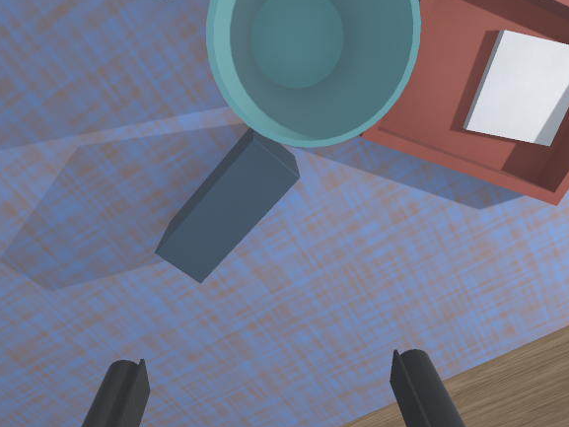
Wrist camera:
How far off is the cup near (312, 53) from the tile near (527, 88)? approximately 13.5cm
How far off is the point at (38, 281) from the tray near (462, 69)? approximately 33.0cm
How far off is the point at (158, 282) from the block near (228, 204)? approximately 11.2cm
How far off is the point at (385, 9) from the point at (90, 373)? approximately 34.7cm
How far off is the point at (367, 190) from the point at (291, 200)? approximately 5.4cm
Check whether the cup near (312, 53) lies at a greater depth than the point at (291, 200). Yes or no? no
